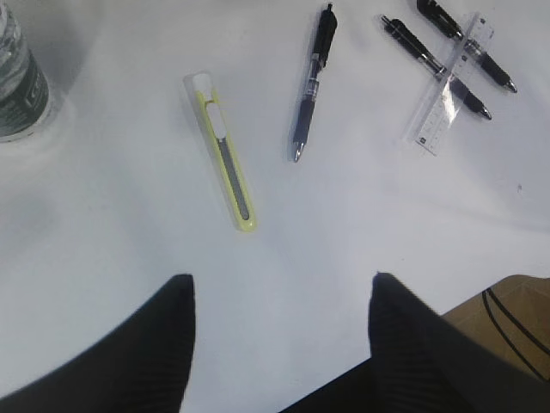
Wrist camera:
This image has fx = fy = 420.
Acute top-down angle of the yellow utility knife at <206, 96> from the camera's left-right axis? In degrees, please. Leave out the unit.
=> 70
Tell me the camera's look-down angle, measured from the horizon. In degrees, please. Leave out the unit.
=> 71
